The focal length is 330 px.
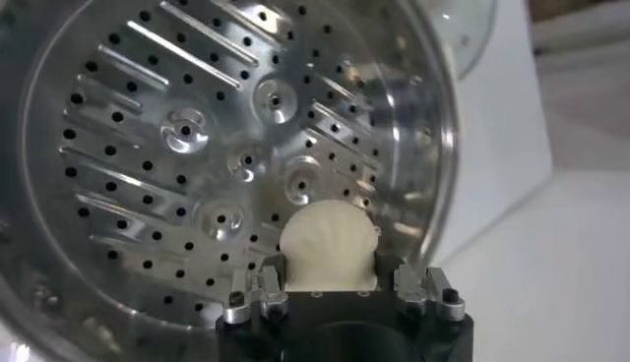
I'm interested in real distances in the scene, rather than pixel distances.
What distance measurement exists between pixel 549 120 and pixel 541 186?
36.0 centimetres

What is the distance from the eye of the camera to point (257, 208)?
268 millimetres

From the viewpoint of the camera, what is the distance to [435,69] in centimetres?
23.5

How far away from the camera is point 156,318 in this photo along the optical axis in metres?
0.248

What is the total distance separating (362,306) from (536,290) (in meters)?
0.435

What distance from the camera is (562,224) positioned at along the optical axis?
0.545 metres

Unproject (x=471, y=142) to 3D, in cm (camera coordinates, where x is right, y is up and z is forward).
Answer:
(25.9, 7.6, 54.5)

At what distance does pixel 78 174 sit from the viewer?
213 mm

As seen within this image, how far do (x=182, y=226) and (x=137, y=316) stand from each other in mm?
74

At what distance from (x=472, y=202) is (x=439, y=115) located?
37.4 cm

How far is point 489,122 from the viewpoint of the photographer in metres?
0.557

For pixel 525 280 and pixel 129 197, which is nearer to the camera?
pixel 129 197

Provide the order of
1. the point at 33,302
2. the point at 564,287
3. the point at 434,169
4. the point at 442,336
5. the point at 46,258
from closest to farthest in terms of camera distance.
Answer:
the point at 442,336 < the point at 33,302 < the point at 46,258 < the point at 434,169 < the point at 564,287

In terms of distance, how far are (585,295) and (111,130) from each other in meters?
0.568

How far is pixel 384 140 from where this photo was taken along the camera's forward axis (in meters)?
0.307

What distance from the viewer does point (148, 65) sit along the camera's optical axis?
0.219 meters

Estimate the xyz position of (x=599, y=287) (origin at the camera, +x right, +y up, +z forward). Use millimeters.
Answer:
(377, -135, 429)

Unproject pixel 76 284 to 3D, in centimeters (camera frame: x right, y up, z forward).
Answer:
(-16.3, -6.6, 21.6)

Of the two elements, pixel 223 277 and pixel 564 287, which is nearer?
pixel 223 277

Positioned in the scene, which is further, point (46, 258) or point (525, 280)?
point (525, 280)

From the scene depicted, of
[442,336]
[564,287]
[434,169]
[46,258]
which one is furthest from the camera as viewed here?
[564,287]

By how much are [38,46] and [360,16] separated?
0.710 ft

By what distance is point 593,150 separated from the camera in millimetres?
690
